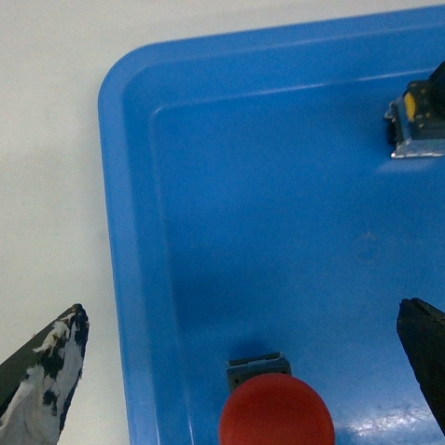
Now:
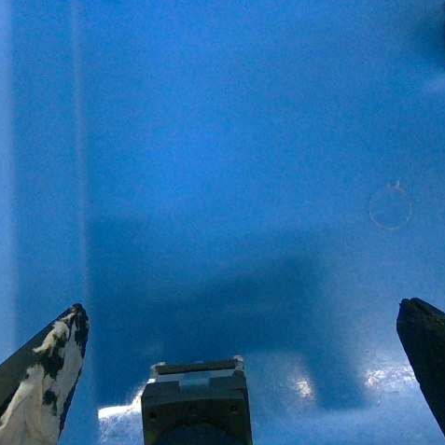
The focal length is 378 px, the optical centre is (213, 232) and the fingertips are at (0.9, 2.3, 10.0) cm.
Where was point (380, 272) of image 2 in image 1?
[365, 291]
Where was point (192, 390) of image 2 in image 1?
[257, 366]
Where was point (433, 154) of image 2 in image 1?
[388, 212]
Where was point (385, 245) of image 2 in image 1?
[366, 273]
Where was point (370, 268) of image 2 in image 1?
[358, 288]
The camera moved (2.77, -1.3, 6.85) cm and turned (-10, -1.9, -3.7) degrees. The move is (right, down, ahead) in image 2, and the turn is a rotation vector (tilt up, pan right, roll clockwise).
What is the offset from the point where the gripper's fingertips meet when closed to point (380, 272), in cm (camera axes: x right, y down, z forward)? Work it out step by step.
Match in image 1: (365, 291)
Lens distortion: small
Corrected for the turn = (365, 291) rotated by (10, 1.9, 3.7) degrees = (375, 235)
Shift in y = 235 - 272 = -37 px
Pixels from centre = 235 - 232 = 3 px
Depth = (focal length * move down - pixels from centre * move ahead) / shift = (378 * (-1.3) - 3 * 6.85) / (-37) = (-491.4 - 20.55) / (-37) = -511.95 / (-37) = 13.8 cm
Right of the camera = (x - centre x) * depth / focal length = (380 - 213) * 13.8 / 378 = 6.1 cm
Down from the camera = (y - centre y) * depth / focal length = (272 - 232) * 13.8 / 378 = 1.5 cm
Offset = (right, down, depth) - fingertips = (6.1, 1.5, 13.8) - (0.9, 2.3, 10.0) = (5.2, -0.8, 3.8) cm
Between the fingers? no
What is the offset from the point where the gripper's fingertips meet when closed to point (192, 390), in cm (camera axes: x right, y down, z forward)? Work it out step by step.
Match in image 1: (257, 366)
Lens distortion: small
Corrected for the turn = (257, 366) rotated by (10, 1.9, 3.7) degrees = (261, 299)
Shift in y = 299 - 390 = -91 px
Pixels from centre = 299 - 232 = 67 px
Depth = (focal length * move down - pixels from centre * move ahead) / shift = (378 * (-1.3) - 67 * 6.85) / (-91) = (-491.4 - 458.95) / (-91) = -950.35 / (-91) = 10.4 cm
Right of the camera = (x - centre x) * depth / focal length = (192 - 213) * 10.4 / 378 = -0.6 cm
Down from the camera = (y - centre y) * depth / focal length = (390 - 232) * 10.4 / 378 = 4.3 cm
Offset = (right, down, depth) - fingertips = (-0.6, 4.3, 10.4) - (0.9, 2.3, 10.0) = (-1.5, 2.0, 0.4) cm
Between the fingers? no
